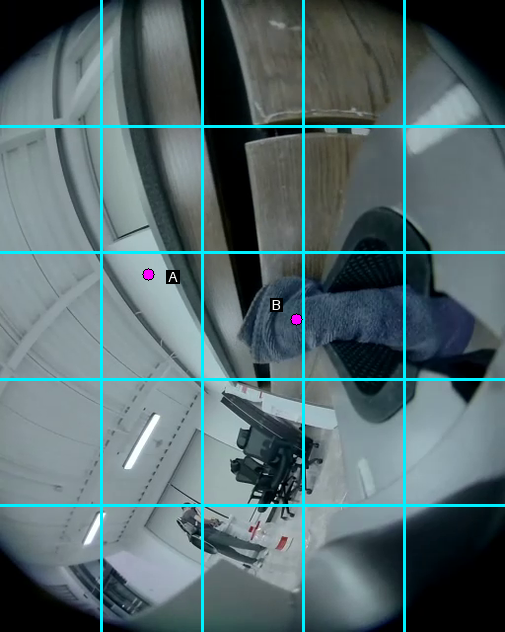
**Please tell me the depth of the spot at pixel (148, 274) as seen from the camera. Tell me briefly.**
1.12 meters.

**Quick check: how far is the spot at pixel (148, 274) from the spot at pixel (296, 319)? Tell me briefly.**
Just about 1.42 meters.

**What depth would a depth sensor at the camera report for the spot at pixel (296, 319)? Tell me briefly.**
Around 0.09 meters.

